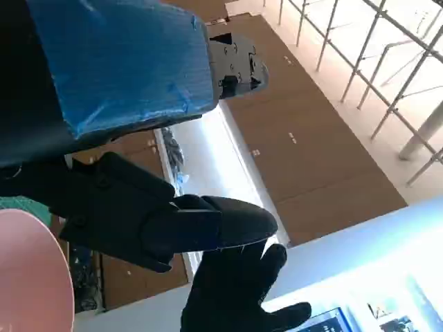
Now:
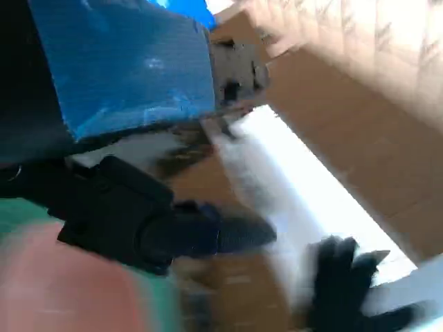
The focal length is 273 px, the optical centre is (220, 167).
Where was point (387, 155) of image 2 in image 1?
[306, 141]
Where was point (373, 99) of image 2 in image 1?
[309, 86]
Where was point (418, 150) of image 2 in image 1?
[331, 143]
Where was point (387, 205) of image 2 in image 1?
[293, 184]
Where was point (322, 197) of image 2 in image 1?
[240, 166]
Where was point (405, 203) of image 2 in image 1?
[308, 186]
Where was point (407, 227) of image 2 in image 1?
[304, 206]
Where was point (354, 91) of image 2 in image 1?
[295, 73]
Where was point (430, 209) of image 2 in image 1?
[325, 195]
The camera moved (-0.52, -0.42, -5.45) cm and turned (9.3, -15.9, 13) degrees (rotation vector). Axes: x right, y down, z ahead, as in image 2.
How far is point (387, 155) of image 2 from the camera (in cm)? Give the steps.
Match in image 1: (306, 141)
Lens distortion: small
Without the rotation = (306, 141) rotated by (-9.3, 15.9, -13) degrees = (394, 154)
Parallax in x = 394 - 387 = 7 px, too small to triangulate
Estimated depth ~ 183.3 cm
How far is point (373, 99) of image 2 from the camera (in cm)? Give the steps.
Match in image 1: (309, 86)
Lens distortion: small
Without the rotation = (309, 86) rotated by (-9.3, 15.9, -13) degrees = (378, 97)
Parallax in x = 378 - 373 = 5 px, too small to triangulate
Estimated depth ~ 213.8 cm
